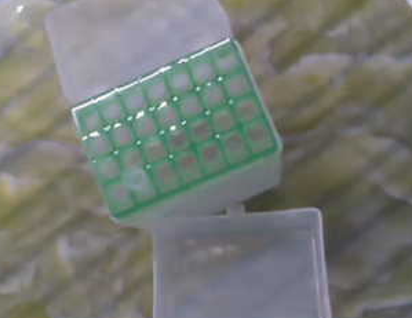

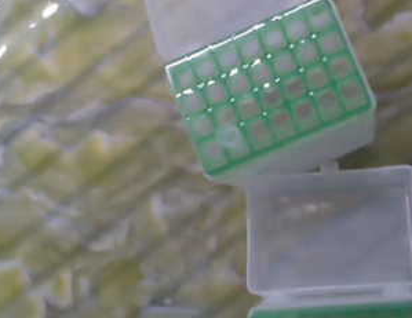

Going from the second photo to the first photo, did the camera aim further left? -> no
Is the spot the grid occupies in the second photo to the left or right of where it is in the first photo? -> right
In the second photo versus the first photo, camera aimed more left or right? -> left
